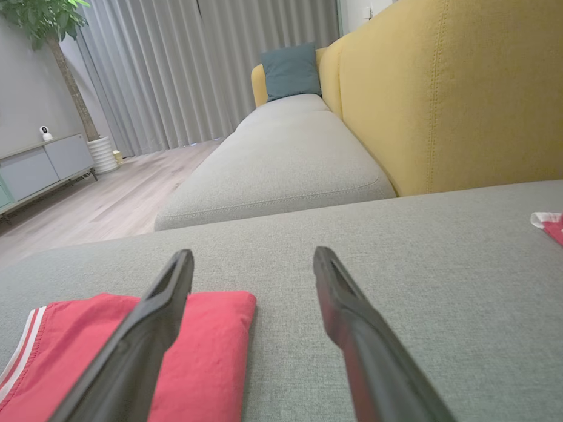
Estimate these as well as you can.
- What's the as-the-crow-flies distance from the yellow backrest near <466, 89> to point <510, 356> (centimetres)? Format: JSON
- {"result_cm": 42.9}
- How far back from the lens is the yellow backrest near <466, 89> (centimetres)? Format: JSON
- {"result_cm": 49.2}
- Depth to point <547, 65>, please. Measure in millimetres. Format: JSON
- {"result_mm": 469}
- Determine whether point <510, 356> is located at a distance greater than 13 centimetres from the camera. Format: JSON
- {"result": true}
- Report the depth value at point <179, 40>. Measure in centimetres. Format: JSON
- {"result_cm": 343.6}
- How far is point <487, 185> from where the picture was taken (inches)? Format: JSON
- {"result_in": 21.4}
